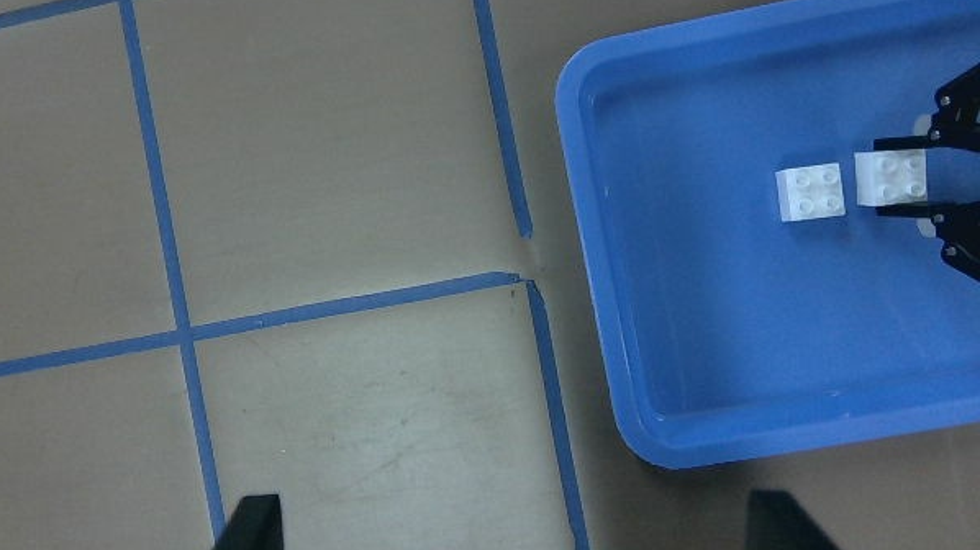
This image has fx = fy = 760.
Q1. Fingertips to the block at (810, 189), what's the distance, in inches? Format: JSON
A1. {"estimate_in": 15}

